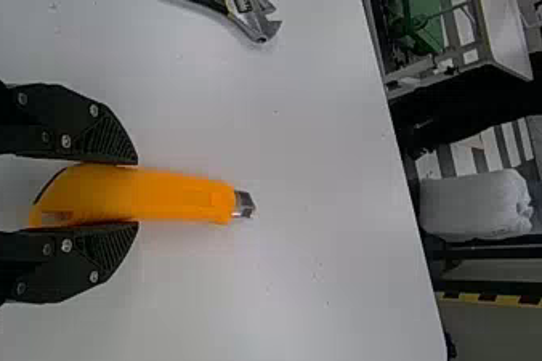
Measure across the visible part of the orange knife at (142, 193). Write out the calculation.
Actual size ~ 13.1 cm
Endpoints: (38, 196), (242, 192)
Size in the image = sqrt((242 - 38)**2 + (196 - 192)**2) = 204 px
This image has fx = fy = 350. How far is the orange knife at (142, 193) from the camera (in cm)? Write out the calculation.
Distance from the camera = focal length * actual size / size in the image = 350 * 13.1 / 204 = 22.5 cm
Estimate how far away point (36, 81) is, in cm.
18.6
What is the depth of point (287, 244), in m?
0.294
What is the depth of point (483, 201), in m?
1.922
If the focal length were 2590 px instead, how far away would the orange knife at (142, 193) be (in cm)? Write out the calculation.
Distance from the camera = focal length * actual size / size in the image = 2590 * 13.1 / 204 = 166.3 cm
